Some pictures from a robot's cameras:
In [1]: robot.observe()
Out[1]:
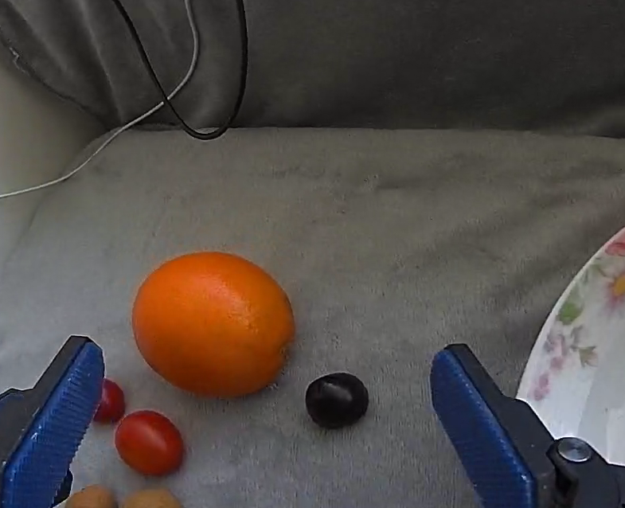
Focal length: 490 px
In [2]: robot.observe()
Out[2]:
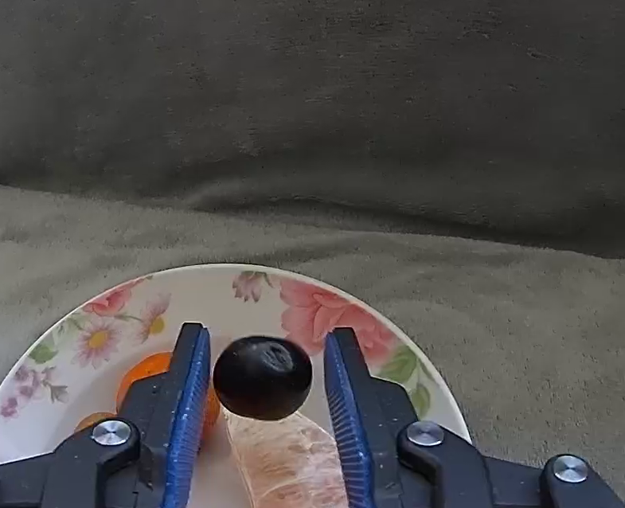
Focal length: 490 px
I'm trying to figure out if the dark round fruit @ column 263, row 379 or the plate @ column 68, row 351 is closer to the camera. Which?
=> the dark round fruit
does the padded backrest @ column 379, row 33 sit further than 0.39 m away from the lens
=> no
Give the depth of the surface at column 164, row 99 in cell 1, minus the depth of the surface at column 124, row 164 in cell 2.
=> 0.081 m
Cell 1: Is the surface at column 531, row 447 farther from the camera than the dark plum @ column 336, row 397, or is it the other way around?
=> the dark plum @ column 336, row 397
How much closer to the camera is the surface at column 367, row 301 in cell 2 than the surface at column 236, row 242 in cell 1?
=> 0.065 m
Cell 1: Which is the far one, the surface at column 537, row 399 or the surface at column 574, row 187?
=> the surface at column 574, row 187
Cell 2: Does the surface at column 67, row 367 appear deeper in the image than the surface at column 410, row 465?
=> yes
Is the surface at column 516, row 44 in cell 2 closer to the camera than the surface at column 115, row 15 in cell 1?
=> yes
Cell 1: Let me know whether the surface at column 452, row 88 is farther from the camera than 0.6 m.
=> no
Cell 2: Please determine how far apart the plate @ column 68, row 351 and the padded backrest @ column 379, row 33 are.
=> ~0.174 m
